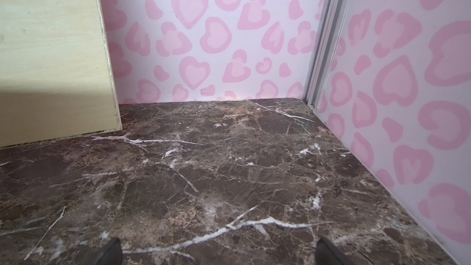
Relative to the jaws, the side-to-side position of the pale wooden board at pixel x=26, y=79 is 286 mm to the left.
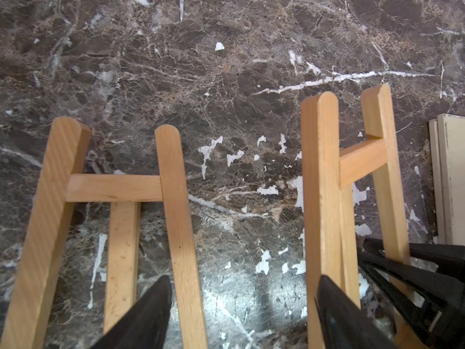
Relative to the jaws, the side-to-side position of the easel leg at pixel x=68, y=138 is 123 mm to the left.
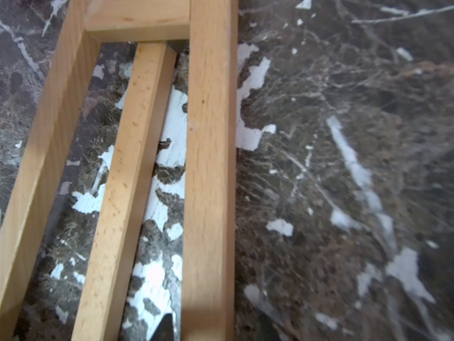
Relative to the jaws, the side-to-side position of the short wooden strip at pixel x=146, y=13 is 33 mm to the left.
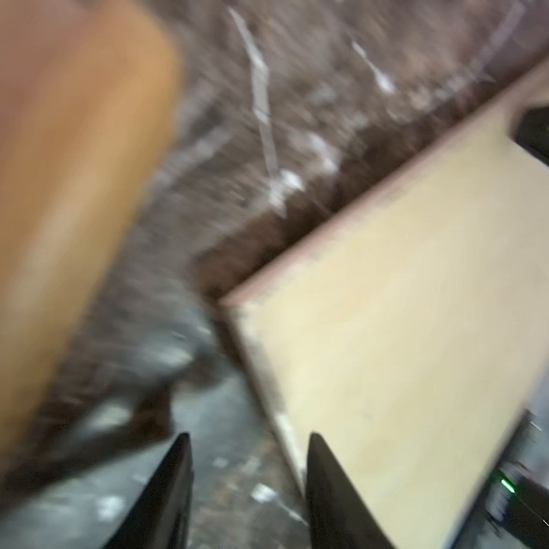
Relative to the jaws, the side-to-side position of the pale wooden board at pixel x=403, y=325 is 79 mm to the right.
